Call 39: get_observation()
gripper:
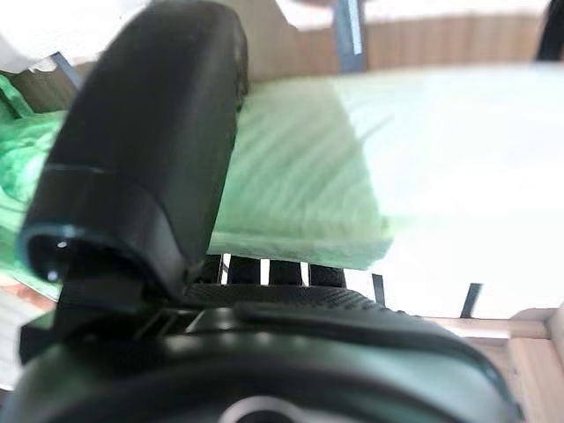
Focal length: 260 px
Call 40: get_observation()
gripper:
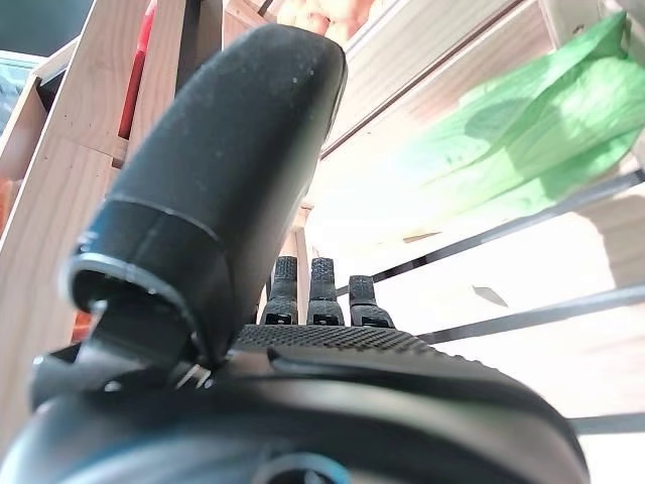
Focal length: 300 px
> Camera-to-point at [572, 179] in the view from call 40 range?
223 millimetres.
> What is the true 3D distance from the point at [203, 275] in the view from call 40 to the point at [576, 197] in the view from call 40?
295 millimetres.
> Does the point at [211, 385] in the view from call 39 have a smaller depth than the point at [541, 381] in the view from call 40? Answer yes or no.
Yes.
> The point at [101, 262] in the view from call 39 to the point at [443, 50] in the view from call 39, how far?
141 millimetres.
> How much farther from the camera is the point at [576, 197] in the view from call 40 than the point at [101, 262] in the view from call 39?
178 millimetres.
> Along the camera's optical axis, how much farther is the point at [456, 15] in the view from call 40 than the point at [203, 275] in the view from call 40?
171 millimetres.
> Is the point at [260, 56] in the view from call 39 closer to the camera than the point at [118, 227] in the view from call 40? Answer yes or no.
No.
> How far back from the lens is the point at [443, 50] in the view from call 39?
107 millimetres.
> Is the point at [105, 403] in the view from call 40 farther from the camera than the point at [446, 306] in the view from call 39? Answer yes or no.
No.
